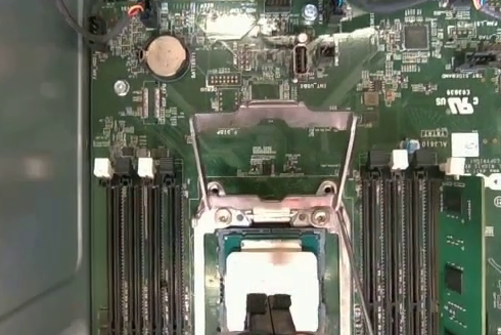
Moving your eyes upward from the bottom of the picture, which do you hit first: the round coin battery near (168, 56) or the green memory module?
(A) the green memory module
(B) the round coin battery
Answer: (A)
If you rotated the image a full 360 degrees, which side of the green memory module would the round coin battery near (168, 56) be on, left or right?
(A) right
(B) left
Answer: (B)
To keep the green memory module in view, which half of the photo should you cover, the right or left?
(A) right
(B) left
Answer: (B)
Does the round coin battery near (168, 56) appear somewhere other than left of the photo's centre?
(A) no
(B) yes
Answer: (A)
